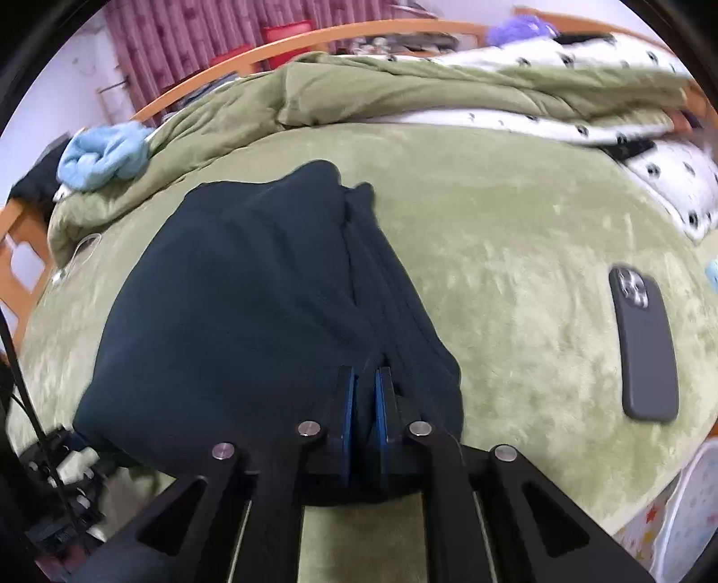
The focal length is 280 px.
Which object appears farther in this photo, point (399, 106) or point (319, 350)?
point (399, 106)

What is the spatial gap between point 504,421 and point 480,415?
0.052 ft

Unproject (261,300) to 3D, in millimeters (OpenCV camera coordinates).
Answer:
(-62, -3, 158)

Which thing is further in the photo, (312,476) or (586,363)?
(586,363)

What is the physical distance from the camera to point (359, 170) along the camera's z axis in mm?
332

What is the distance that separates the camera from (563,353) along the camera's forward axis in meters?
0.154

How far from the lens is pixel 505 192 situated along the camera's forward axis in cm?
26.1

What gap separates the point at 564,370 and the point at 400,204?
0.704 ft

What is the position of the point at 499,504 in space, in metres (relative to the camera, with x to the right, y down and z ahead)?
(0.035, 0.052, 0.052)

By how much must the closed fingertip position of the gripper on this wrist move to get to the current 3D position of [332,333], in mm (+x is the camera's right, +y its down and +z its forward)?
(-18, -22, 15)

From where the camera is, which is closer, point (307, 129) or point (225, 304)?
point (225, 304)

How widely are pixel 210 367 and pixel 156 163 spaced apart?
702 mm

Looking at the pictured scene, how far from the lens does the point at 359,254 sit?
18.4 centimetres

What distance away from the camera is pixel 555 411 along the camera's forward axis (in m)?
0.134

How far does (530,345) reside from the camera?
162 mm

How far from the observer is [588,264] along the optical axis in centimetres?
18.9

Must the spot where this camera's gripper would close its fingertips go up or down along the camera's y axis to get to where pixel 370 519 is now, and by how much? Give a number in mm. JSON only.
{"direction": "down", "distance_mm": 82}

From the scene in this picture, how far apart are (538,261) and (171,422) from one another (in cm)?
28.2

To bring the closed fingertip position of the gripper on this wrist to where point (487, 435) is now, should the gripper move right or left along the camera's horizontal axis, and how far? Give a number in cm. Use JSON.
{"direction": "right", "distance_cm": 7.0}

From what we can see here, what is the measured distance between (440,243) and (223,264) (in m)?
0.174

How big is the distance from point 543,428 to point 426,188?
0.256 meters

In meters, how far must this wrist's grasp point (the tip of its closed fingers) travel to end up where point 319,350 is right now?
0.029

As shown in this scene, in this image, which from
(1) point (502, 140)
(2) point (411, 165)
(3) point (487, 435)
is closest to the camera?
(3) point (487, 435)

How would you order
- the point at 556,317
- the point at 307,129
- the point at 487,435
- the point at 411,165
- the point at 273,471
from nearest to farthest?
the point at 273,471 < the point at 487,435 < the point at 556,317 < the point at 411,165 < the point at 307,129

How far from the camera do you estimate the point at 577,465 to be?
11.1 cm

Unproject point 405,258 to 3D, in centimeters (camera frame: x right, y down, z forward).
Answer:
(3.4, -3.9, 22.5)

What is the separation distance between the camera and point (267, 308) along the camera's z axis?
0.509 feet
